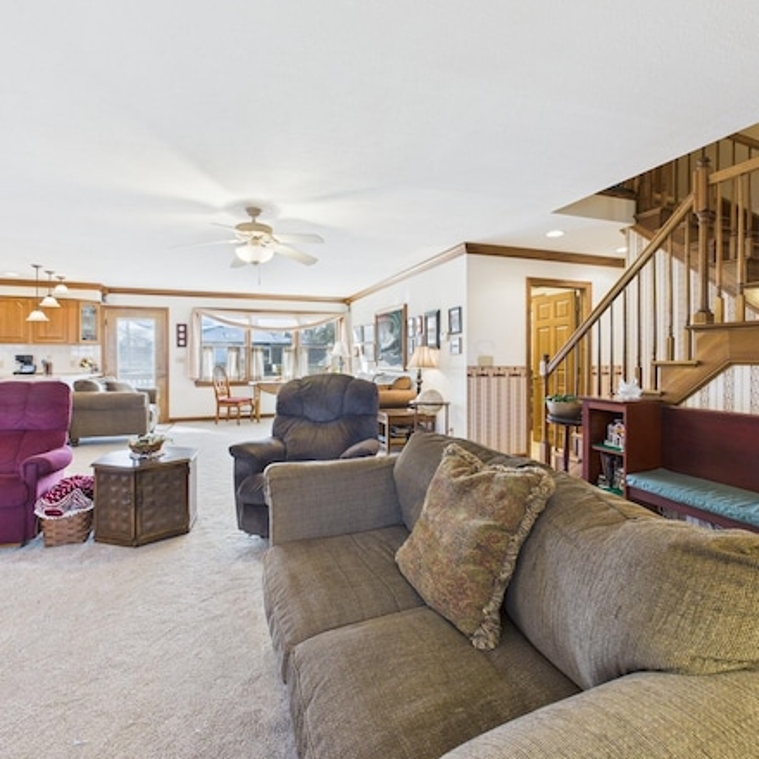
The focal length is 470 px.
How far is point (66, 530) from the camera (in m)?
2.88
